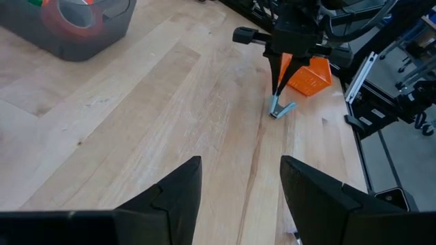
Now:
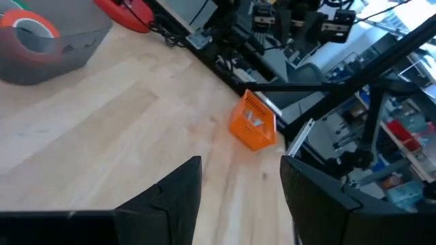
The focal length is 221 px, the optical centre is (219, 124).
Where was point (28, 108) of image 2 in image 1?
[87, 82]
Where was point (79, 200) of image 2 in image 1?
[149, 158]
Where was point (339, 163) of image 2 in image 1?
[412, 99]
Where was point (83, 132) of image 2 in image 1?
[138, 97]
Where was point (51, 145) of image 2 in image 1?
[114, 112]
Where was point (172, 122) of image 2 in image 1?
[218, 78]
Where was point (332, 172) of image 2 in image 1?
[404, 111]
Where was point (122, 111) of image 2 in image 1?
[169, 74]
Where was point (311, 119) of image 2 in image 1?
[372, 52]
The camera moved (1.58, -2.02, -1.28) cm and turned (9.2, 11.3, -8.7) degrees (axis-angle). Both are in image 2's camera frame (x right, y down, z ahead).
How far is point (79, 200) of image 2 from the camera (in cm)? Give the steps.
Match in image 1: (149, 158)
Lens distortion: small
Corrected for the turn = (149, 158) rotated by (-9.2, -11.3, 8.7) degrees = (85, 184)
Parallax in y = 184 - 200 = -16 px
Pixels from centre = 184 - 124 = 60 px
Depth = (focal length × move down - pixels from centre × move ahead) / parallax = (221 × (-2.02) - 60 × (-1.28)) / (-16) = (-446.42 - (-76.8)) / (-16) = -369.62 / (-16) = 23.1 cm
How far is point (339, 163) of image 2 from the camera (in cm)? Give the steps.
Match in image 1: (412, 99)
Lens distortion: small
Corrected for the turn = (412, 99) rotated by (-9.2, -11.3, 8.7) degrees = (345, 158)
Parallax in x = 345 - 339 = 6 px, too small to triangulate
Estimated depth ≈ 77.0 cm
